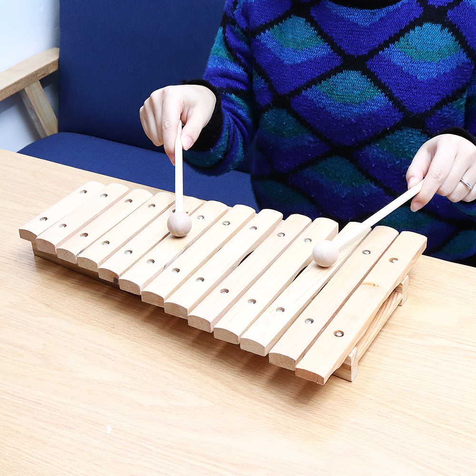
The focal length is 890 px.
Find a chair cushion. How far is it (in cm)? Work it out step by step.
Pixel: (139, 166)
Edge pixels: (26, 145), (253, 197)
Apparent size = √((253 - 26)² + (197 - 145)²) = 233 px
True size ≈ 43.7 cm
Depth = focal length · true size / apparent size = 890 · 43.7 / 233 = 166.9 cm
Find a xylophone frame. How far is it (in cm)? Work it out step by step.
Pixel: (114, 281)
Edge pixels: (28, 223), (385, 321)
Apparent size = √((385 - 28)² + (321 - 223)²) = 370 px
True size ≈ 36.6 cm
Depth = focal length · true size / apparent size = 890 · 36.6 / 370 = 88.0 cm
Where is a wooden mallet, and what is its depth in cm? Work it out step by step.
Pixel: (179, 215)
Edge pixels: (179, 120), (179, 235)
Apparent size = 235 - 120 = 115 px
True size ≈ 11.9 cm
Depth = focal length · true size / apparent size = 890 · 11.9 / 115 = 92.1 cm
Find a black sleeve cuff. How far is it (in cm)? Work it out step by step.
Pixel: (213, 123)
Edge pixels: (206, 81), (209, 149)
Apparent size = √((209 - 206)² + (149 - 81)²) = 68 px
True size ≈ 8.3 cm
Depth = focal length · true size / apparent size = 890 · 8.3 / 68 = 108.6 cm
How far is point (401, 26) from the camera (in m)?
1.023
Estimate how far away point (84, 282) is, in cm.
92.9
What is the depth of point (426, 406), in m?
0.777
